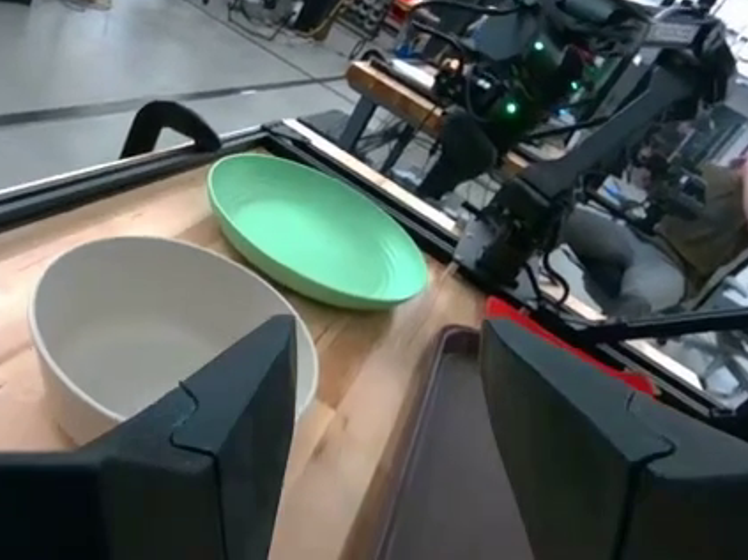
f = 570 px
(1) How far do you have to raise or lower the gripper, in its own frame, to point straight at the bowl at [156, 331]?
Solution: 13.7 centimetres down.
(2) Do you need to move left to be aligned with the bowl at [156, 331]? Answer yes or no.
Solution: Yes.
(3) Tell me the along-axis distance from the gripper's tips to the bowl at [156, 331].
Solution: 26.1 centimetres.
